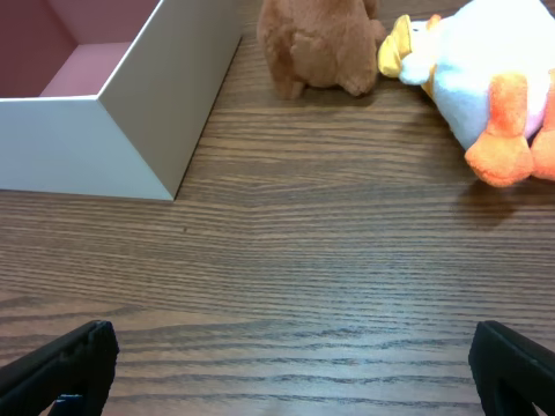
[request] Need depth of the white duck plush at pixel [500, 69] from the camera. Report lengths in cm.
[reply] 18.3
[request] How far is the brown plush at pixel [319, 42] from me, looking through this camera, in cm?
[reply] 24.4
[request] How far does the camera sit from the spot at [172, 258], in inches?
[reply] 9.3
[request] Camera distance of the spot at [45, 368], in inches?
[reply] 2.8
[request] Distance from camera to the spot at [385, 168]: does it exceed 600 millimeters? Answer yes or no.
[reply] No
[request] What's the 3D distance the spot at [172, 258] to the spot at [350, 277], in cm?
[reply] 11.0
